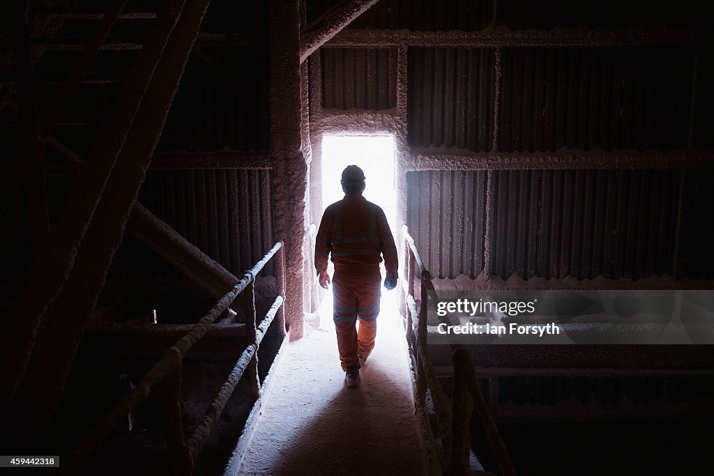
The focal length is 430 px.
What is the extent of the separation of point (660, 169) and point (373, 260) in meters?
5.51

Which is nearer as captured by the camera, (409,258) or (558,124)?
(409,258)

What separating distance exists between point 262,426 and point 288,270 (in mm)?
2172

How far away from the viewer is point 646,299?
7191 mm

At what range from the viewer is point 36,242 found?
265cm

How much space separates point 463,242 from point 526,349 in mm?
1883

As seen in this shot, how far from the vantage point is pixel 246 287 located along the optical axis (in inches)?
143

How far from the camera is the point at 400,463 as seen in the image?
3.15 metres

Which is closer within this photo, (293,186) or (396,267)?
(396,267)

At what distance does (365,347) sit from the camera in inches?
174

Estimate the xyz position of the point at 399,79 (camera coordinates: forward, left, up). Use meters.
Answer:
(6.57, -0.65, 2.42)

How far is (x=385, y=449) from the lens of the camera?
3.29m

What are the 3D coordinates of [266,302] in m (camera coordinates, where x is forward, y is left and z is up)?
(6.43, 1.35, -0.96)

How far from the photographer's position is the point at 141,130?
2.93 meters

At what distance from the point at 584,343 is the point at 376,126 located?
4.56 metres

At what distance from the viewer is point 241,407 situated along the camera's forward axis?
5078 millimetres

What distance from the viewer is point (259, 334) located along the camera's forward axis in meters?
3.73

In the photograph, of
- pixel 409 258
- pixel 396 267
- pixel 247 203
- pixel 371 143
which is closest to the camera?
pixel 396 267

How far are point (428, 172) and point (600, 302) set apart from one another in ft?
12.2

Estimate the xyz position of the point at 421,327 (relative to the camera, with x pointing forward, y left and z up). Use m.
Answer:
(3.82, -0.57, -0.80)

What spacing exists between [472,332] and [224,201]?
4142mm

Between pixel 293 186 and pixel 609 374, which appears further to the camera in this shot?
pixel 609 374

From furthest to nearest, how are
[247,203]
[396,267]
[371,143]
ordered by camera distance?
[371,143] → [247,203] → [396,267]
